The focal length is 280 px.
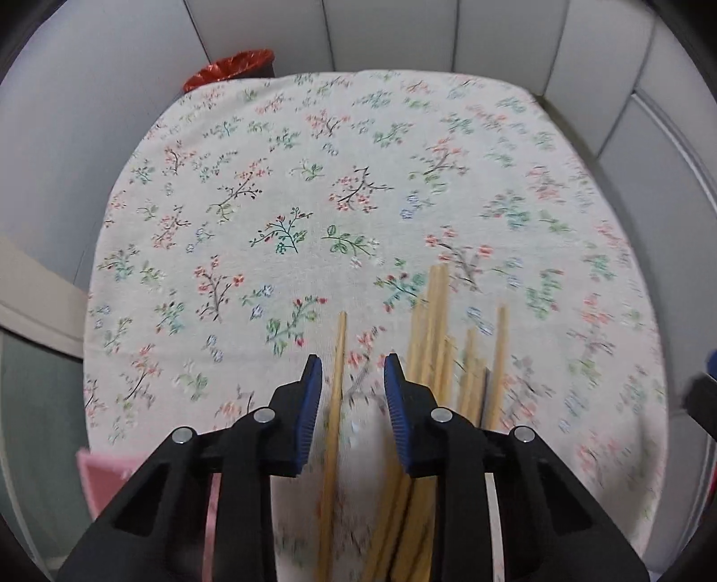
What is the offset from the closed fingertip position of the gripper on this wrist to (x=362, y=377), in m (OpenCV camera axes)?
(0.006, 0.018, 0.045)

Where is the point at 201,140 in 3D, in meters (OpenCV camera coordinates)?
(-0.201, -0.205, 0.281)

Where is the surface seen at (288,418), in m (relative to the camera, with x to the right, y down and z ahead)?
(-0.022, 0.041, 0.085)

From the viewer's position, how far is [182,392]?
180 millimetres

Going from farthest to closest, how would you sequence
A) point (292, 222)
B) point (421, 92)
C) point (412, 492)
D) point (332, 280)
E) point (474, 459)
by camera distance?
point (421, 92)
point (292, 222)
point (332, 280)
point (412, 492)
point (474, 459)

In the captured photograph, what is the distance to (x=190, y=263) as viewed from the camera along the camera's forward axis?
0.22 meters

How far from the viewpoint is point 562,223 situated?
20.0 centimetres

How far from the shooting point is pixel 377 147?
9.69 inches

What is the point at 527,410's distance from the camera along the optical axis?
0.15 meters

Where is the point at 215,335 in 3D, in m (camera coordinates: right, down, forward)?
(-0.107, 0.030, 0.194)

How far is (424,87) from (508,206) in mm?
217

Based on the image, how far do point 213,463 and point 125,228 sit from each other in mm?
303

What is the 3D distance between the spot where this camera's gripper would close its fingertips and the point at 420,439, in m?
0.06

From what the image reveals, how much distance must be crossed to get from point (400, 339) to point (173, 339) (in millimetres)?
184

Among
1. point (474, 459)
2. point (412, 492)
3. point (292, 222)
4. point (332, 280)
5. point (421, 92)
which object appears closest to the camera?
point (474, 459)

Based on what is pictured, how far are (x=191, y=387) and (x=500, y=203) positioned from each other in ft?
0.99

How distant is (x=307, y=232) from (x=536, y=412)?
223mm

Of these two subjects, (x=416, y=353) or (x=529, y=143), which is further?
(x=529, y=143)

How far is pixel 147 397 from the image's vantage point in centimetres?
17.9

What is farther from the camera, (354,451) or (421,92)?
(421,92)

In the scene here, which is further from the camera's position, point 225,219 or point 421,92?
point 421,92

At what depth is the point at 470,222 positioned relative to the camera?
208 millimetres

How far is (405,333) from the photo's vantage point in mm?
183

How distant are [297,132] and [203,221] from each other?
14.2cm

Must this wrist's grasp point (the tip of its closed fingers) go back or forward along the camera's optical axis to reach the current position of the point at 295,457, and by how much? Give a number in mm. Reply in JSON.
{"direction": "back", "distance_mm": 61}

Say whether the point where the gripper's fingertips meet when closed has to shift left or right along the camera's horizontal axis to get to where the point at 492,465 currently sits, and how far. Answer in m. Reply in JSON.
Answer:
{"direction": "right", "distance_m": 0.044}

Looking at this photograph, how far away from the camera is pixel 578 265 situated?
0.18 m
